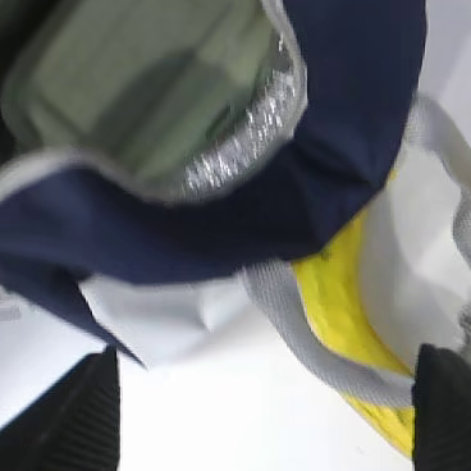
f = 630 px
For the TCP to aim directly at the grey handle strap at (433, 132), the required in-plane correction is 8.8 cm right and 0.2 cm up.
